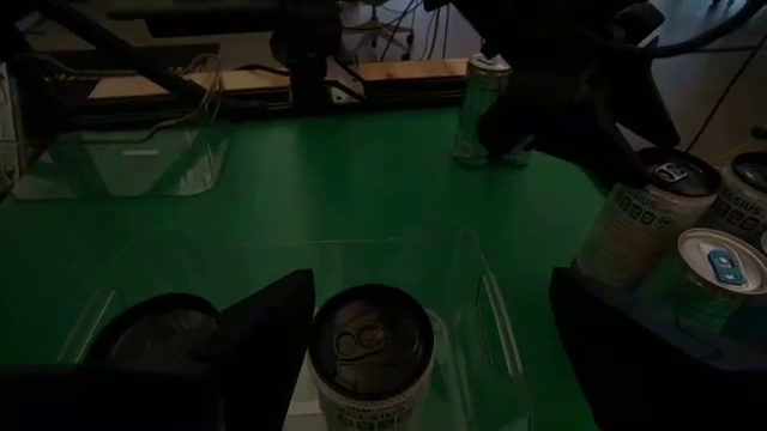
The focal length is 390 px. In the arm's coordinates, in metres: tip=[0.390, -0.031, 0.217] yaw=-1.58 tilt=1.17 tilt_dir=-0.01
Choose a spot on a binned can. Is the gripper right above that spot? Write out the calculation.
Binned can: pixel (370, 347)
Spot straight below the gripper: (411, 384)
Error right in the image ≈ -0.017 m
Error up in the image ≈ 0.016 m
Image right, in the arm's axes = (cos(yaw), sin(yaw)) = (cos(-1.58), sin(-1.58)) = (-0.009, -1.000)
Image up, in the arm's axes = (-sin(yaw), cos(yaw)) = (1.000, -0.009)
Move = error right × image right + error up × image up = -0.017 × (-0.009, -1.000) + 0.016 × (1.000, -0.009) = (0.016, 0.017) m
Target = tip + move = (0.390, -0.031) + (0.016, 0.017) = (0.406, -0.014) m
Distance to move = √(0.016² + 0.017²) = 0.023 m
Lined up (within 0.02 m)? 0.023 ≥ 0.02, so no
